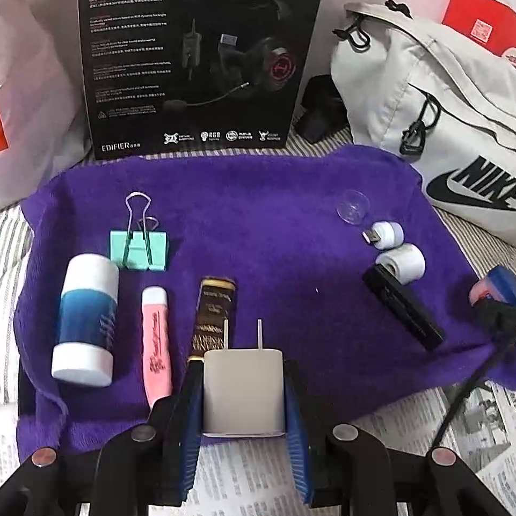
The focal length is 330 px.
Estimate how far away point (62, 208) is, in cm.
22.1
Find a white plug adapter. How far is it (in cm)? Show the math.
Pixel: (242, 382)
Edge pixels: (203, 378), (283, 378)
Span in the image = 283 - 203 = 80 px
Actual span ≈ 2.6 cm
Depth = focal length · actual span / span in the image = 330 · 2.6 / 80 = 10.7 cm
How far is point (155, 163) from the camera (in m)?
0.249
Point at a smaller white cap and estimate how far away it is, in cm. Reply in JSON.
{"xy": [153, 295], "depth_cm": 20.4}
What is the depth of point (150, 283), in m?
0.221
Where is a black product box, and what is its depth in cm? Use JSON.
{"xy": [198, 21], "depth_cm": 20.7}
